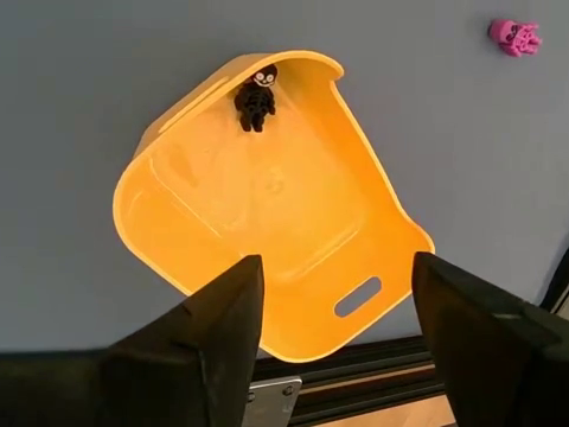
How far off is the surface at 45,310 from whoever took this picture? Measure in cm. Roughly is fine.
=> It's 21 cm away.
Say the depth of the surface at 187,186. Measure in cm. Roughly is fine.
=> It's roughly 20 cm from the lens.
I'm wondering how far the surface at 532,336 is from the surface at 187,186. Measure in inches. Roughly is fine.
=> Around 7 in.
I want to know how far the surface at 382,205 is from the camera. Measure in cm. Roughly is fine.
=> That's 22 cm.
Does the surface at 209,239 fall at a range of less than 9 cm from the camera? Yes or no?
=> no
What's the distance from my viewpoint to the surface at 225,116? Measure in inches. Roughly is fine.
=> Its depth is about 7 in.
